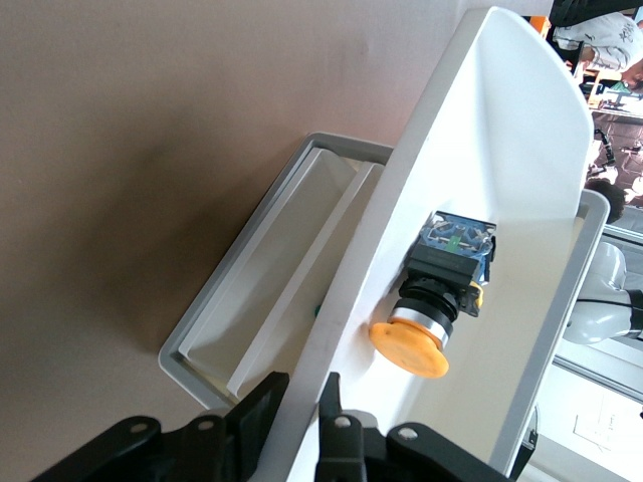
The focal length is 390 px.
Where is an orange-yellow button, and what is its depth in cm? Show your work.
Pixel: (407, 345)
Edges: (374, 325), (448, 368)
Size in the image = √((448 - 374)² + (368 - 325)²) = 86 px
Real size ≈ 4.3 cm
Depth = focal length · real size / size in the image = 390 · 4.3 / 86 = 19.5 cm
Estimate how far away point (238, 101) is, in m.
0.342
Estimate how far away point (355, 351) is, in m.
0.205
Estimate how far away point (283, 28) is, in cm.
35.5
